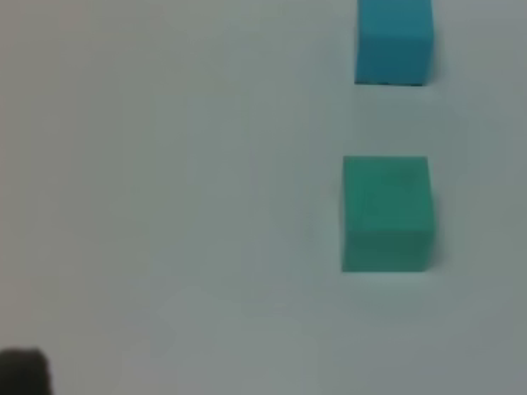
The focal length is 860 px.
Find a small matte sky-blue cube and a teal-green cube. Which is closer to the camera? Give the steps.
Small matte sky-blue cube: pixel (395, 36), depth ≈ 43.4 cm
Teal-green cube: pixel (390, 215), depth ≈ 36.5 cm
Depths: 36.5 < 43.4
Closer: teal-green cube
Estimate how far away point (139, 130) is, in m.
0.438
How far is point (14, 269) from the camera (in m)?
0.385
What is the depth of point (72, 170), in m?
0.420
